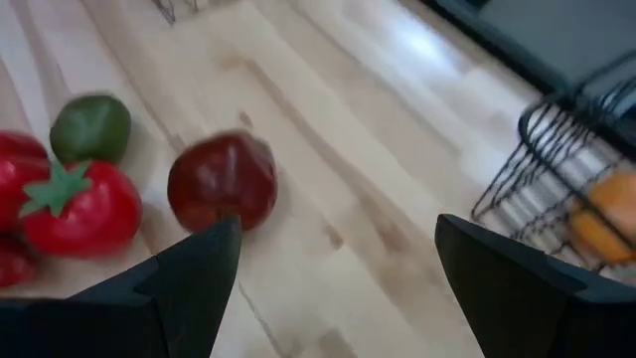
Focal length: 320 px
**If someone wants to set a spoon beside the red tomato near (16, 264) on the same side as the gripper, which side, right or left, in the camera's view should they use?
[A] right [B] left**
[A]

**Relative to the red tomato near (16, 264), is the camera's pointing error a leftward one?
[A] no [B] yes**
[A]

